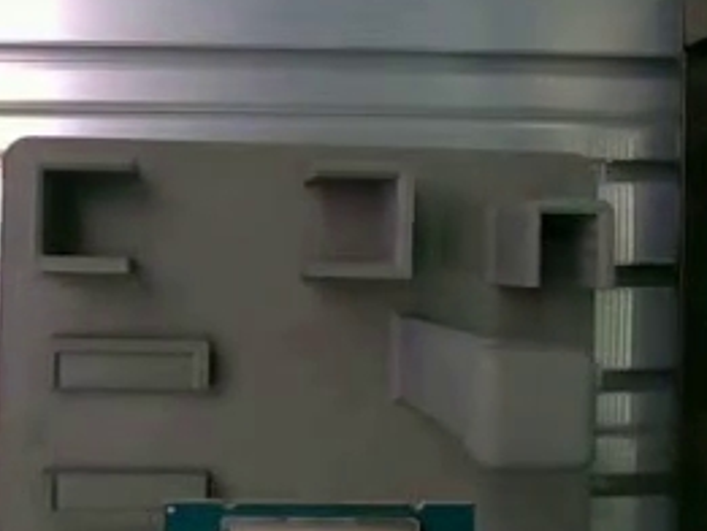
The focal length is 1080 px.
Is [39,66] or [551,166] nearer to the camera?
[39,66]

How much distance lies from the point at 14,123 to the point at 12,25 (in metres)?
0.036

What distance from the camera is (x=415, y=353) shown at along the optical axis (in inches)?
14.32

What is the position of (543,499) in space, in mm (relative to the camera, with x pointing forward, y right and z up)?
(409, 70, -87)

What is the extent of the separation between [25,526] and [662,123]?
0.915 ft

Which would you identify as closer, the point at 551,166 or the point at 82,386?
the point at 82,386

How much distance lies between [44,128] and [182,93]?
0.052 metres

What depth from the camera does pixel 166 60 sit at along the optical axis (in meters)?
0.388

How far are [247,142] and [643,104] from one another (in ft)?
0.498

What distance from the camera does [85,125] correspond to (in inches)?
15.12

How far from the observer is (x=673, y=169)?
42.1cm

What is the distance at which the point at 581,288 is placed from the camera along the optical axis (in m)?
0.409

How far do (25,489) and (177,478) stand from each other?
0.178ft

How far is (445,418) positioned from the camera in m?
0.330

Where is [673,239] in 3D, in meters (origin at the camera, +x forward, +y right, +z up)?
(0.419, 0.120, 0.010)

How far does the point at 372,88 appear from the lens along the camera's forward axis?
400 mm

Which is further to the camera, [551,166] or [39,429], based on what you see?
[551,166]

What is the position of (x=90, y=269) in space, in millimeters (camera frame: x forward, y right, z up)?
(341, -85, -1)

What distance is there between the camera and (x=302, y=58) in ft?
1.299

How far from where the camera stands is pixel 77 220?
1.241 feet

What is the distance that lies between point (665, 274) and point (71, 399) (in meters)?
0.227
